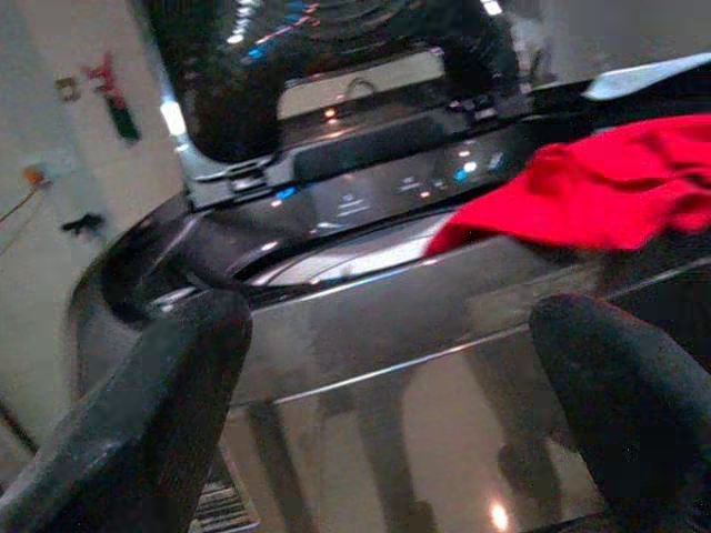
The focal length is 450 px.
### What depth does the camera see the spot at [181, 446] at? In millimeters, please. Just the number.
68

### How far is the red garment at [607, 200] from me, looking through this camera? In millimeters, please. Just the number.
226

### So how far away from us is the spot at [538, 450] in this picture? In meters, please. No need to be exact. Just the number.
0.25

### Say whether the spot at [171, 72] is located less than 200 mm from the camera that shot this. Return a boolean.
False

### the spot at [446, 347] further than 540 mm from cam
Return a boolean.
False

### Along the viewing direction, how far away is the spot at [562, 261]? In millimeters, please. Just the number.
216

